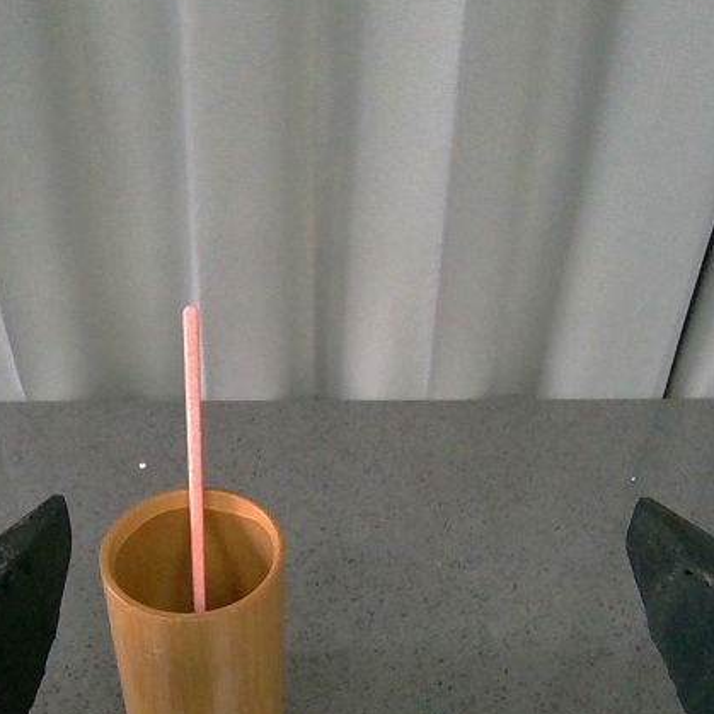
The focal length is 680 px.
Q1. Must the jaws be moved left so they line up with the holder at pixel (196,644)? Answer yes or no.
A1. Yes

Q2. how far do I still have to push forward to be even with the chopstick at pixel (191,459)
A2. 18.1 centimetres

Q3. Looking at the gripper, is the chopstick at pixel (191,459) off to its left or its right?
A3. Left

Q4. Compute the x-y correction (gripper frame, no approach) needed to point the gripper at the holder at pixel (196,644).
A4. Left 4.2 centimetres; down 16.5 centimetres

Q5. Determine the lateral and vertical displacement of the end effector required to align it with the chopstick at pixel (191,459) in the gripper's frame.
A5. Left 5.1 centimetres; down 13.2 centimetres

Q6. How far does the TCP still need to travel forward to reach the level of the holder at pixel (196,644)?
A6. 10.3 centimetres

